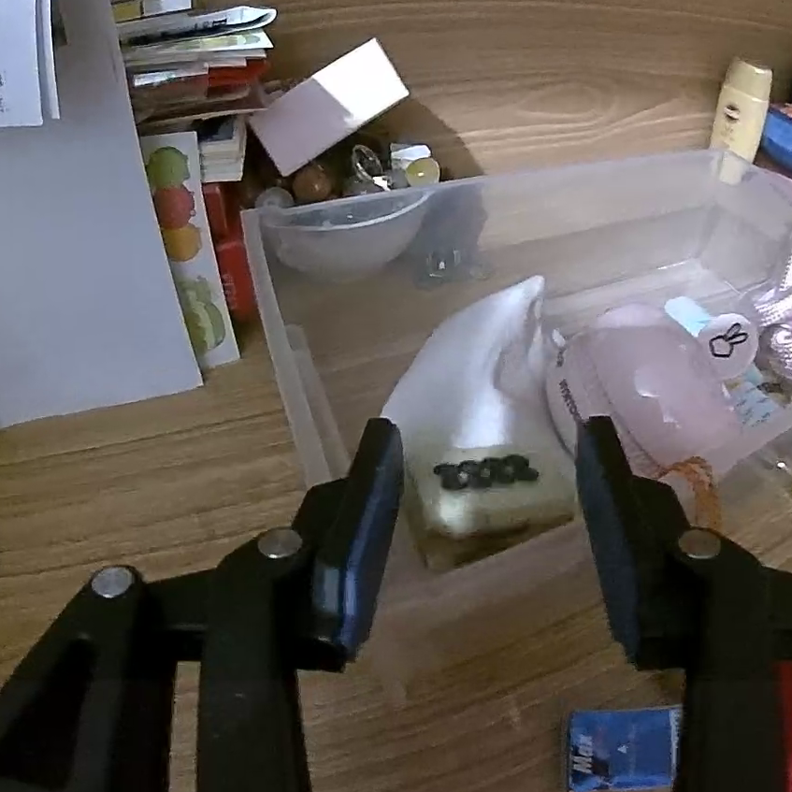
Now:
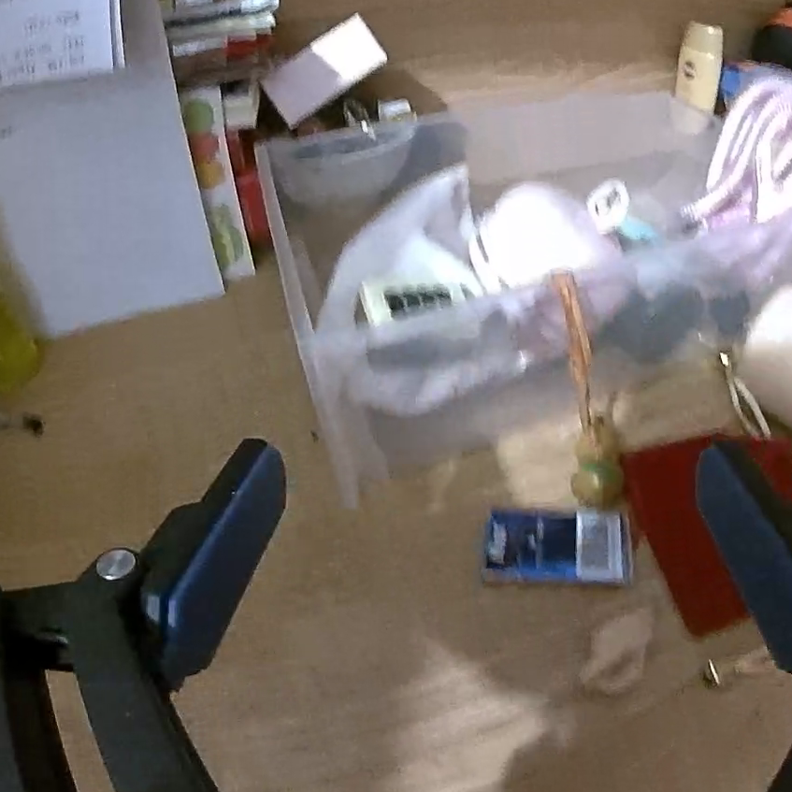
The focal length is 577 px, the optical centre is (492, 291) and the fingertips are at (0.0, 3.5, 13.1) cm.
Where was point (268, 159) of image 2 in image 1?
[259, 225]
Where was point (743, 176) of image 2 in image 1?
out of view
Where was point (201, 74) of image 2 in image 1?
[172, 111]
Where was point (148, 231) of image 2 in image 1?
[106, 312]
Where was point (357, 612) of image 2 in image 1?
out of view
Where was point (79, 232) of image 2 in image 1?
[22, 310]
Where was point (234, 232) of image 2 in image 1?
[213, 311]
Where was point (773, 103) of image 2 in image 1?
out of view
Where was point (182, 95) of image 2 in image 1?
[146, 141]
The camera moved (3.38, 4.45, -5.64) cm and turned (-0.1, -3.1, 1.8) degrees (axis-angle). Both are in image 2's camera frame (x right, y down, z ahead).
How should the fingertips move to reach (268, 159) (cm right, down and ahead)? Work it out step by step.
In image 1: (259, 225)
Lens distortion: too large to triangulate
Depth by eye ≈ 25.0 cm
Right of the camera ≈ -10.4 cm
Down from the camera ≈ -6.2 cm
Offset = (right, down, depth) − fingertips = (-10.4, -6.2, 25.0) − (0.0, 3.5, 13.1) = (-10.4, -9.7, 11.9) cm
Is that point where the fingertips would close? no
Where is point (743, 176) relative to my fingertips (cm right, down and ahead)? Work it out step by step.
In image 1: out of view, so can't triangulate
Depth by eye ≈ 27.0 cm
Right of the camera ≈ 12.8 cm
Down from the camera ≈ -5.9 cm
Offset = (right, down, depth) − fingertips = (12.8, -5.9, 27.0) − (0.0, 3.5, 13.1) = (12.8, -9.4, 13.9) cm
Is that point where the fingertips would close? no
